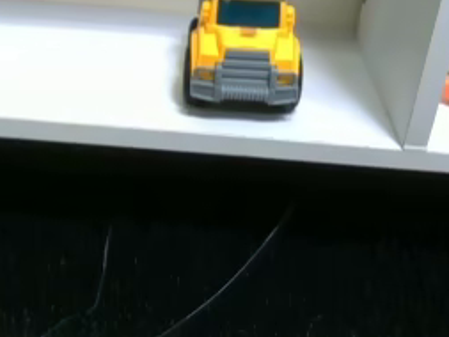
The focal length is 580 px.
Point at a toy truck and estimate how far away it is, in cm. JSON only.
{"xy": [244, 48], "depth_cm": 28.1}
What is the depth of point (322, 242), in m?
0.376
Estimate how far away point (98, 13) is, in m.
0.434
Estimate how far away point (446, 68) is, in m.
0.274
